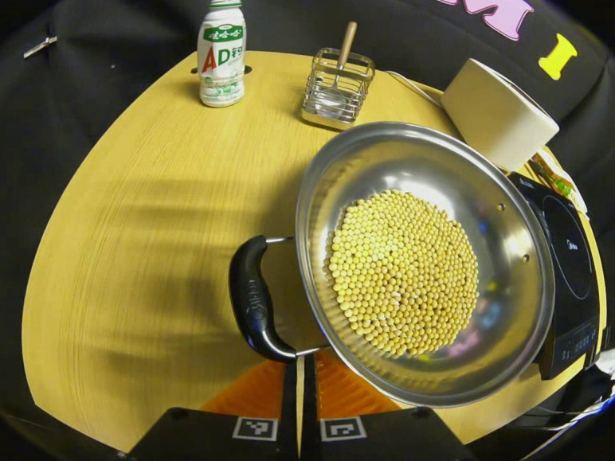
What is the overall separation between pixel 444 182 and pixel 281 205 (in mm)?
190

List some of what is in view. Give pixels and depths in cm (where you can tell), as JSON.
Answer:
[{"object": "drink bottle", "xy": [221, 51], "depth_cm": 21.9}, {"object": "wire basket", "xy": [337, 87]}, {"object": "black induction cooktop", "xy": [568, 255]}, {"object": "steel pot", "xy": [396, 159], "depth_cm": 25.6}]

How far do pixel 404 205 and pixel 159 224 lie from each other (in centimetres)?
25.0

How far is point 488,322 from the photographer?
8.21 inches

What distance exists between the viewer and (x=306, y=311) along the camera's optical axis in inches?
7.95

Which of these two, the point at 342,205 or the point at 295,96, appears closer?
the point at 342,205

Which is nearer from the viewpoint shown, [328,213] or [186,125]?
[328,213]

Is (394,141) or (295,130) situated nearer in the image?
(394,141)

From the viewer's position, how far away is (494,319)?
208 mm

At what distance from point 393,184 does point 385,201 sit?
0.090ft

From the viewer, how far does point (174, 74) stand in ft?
1.101

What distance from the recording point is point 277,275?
0.213m

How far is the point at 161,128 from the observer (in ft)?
0.874

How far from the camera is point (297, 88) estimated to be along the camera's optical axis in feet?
1.206

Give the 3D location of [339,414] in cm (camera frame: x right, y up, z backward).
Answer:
(1.2, -7.8, -7.2)

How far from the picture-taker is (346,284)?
0.214 m

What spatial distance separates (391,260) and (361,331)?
0.082 meters

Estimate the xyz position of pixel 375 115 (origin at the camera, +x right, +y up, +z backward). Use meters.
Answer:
(0.109, 0.212, -0.367)
